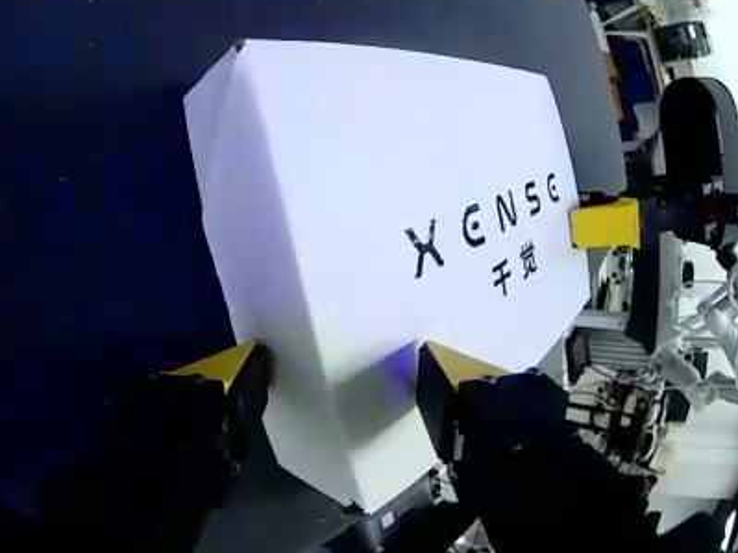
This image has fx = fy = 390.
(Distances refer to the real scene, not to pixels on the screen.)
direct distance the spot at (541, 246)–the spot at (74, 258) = 18.7 centimetres
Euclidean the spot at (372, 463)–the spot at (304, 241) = 7.2 centimetres
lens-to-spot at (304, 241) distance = 9.3 centimetres
